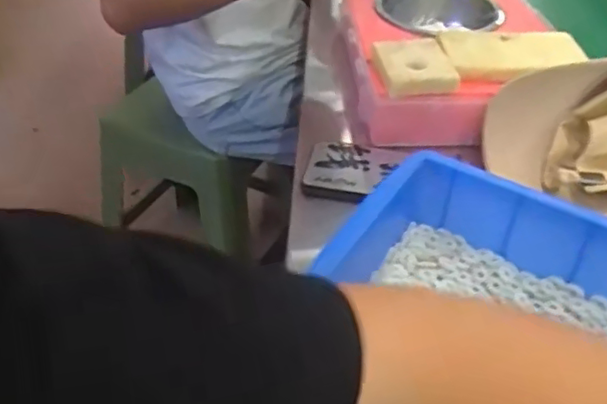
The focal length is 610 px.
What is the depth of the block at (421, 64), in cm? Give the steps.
Edge pixels: (377, 70), (452, 64)
True size ≈ 8.2 cm
Size in pixels = √((452 − 377)² + (70 − 64)²) = 75 px
Depth = focal length × true size / size in pixels = 610 × 8.2 / 75 = 66.7 cm
